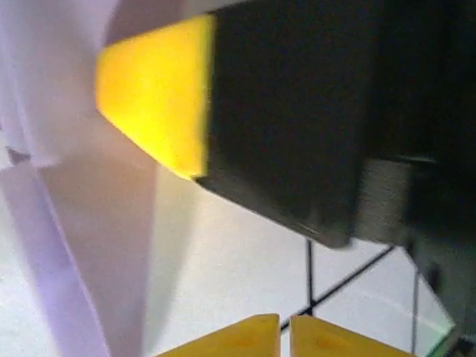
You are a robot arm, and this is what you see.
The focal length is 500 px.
* **the paper @ column 64, row 3 target offset from fingertips:** Left by 5.0 cm, then up by 5.3 cm, then forward by 4.8 cm.
